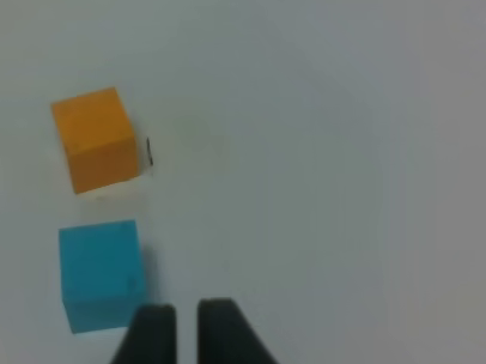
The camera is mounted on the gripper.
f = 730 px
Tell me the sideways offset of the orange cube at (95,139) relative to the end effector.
left 1.1 inches
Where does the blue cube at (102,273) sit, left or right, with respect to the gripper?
left
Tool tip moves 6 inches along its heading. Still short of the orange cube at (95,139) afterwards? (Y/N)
Y
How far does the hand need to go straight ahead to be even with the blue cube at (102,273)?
8.0 inches
